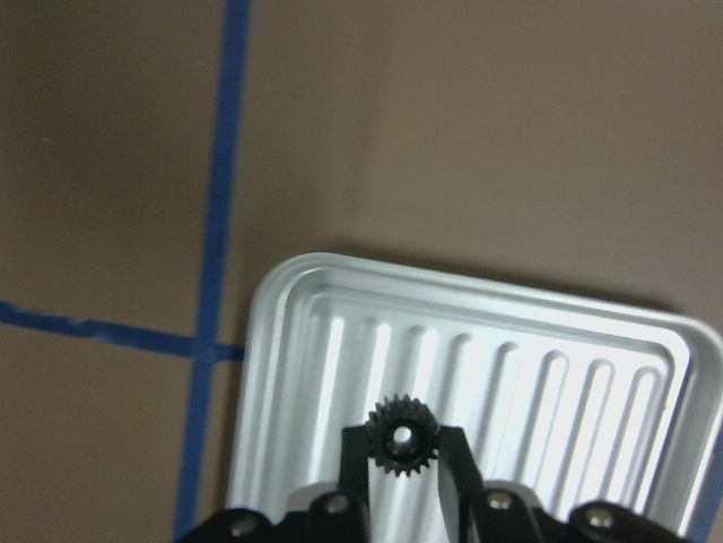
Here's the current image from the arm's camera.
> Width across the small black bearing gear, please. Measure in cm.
2.0 cm
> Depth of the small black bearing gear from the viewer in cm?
15.7 cm
